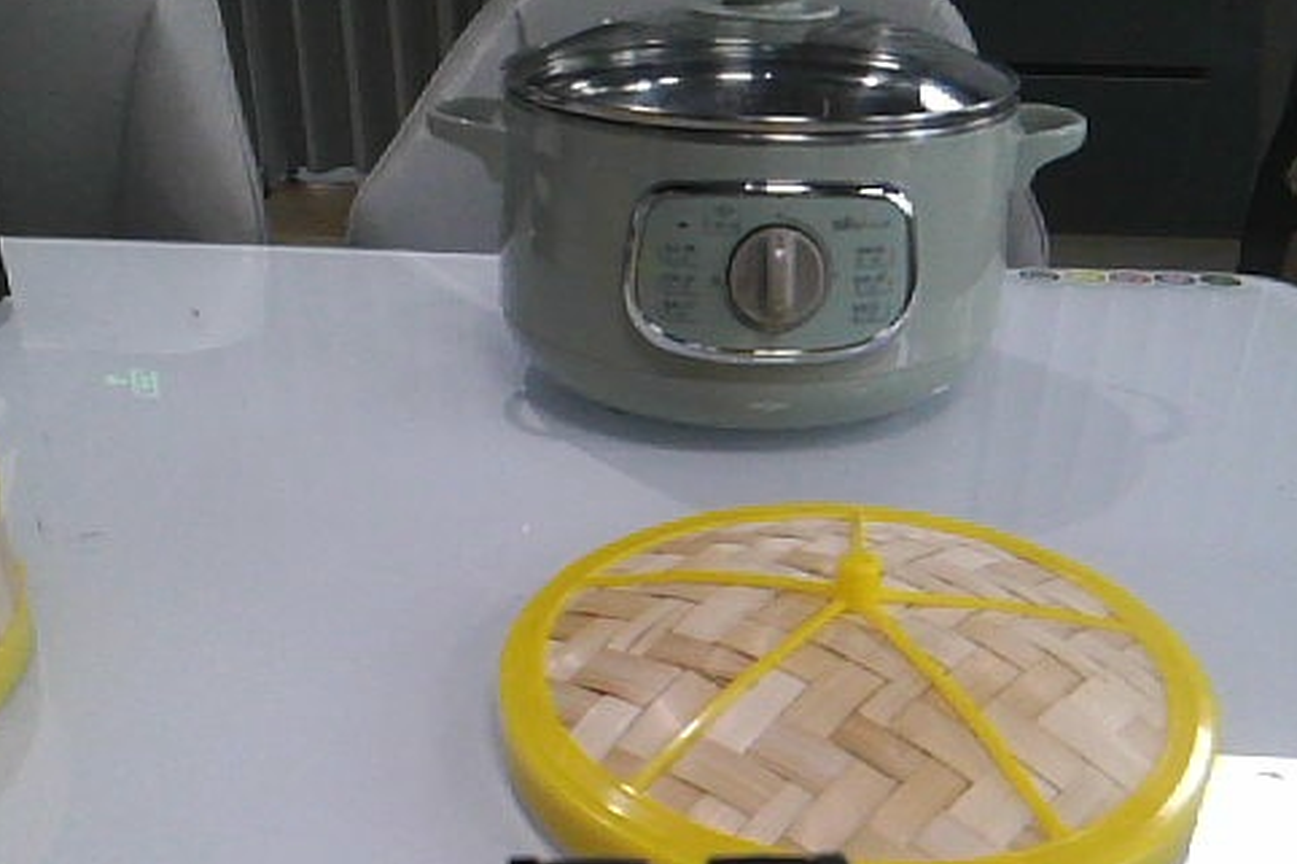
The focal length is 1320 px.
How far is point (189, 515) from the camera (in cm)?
53.7
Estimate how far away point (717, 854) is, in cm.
33.3
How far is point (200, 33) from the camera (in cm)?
92.5
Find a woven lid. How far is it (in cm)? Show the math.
Pixel: (916, 695)
Edges: (507, 652), (1199, 788)
Span in pixels = sqrt((1199 - 507)^2 + (788 - 652)^2) = 705 px
Physical span: about 20.6 cm
Depth = focal length * physical span / span in pixels = 1320 * 20.6 / 705 = 38.6 cm
